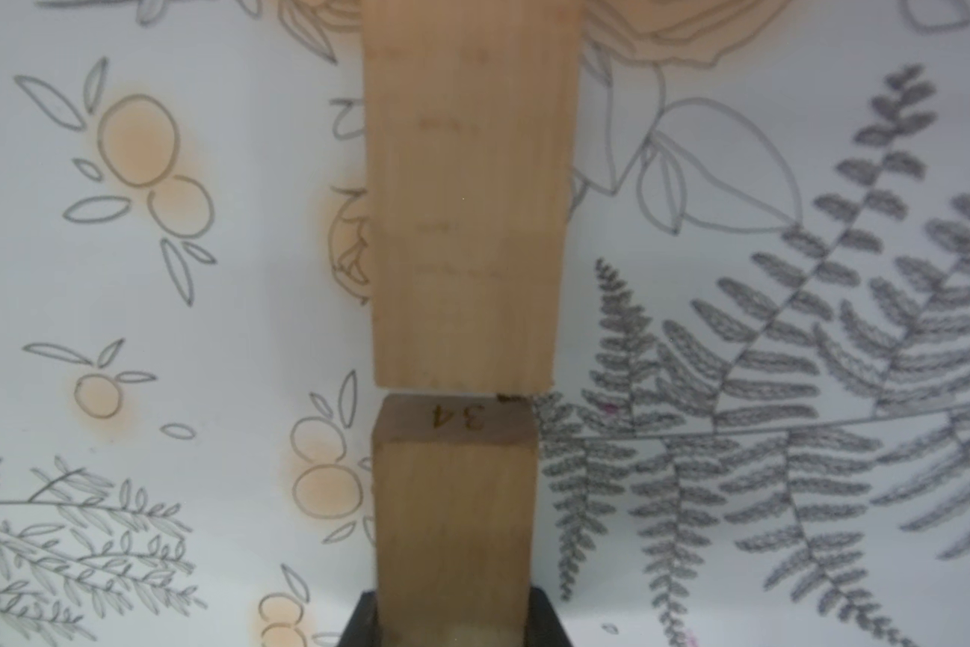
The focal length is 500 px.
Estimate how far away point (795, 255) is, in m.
0.075
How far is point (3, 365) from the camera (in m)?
0.088
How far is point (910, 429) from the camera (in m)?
0.083
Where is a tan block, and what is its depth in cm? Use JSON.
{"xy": [449, 538], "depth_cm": 7.6}
